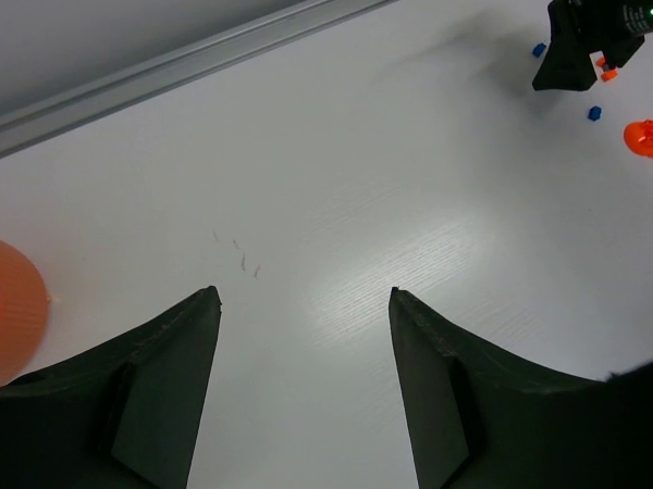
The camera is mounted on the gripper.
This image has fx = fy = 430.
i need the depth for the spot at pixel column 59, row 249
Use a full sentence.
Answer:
The distance from the camera to the spot at pixel column 59, row 249 comes out to 16.6 inches.
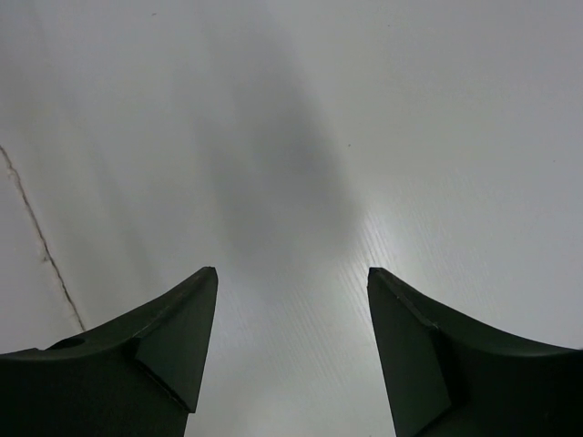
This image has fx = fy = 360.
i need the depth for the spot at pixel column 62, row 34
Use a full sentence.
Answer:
The distance from the camera to the spot at pixel column 62, row 34 comes out to 14.2 inches.
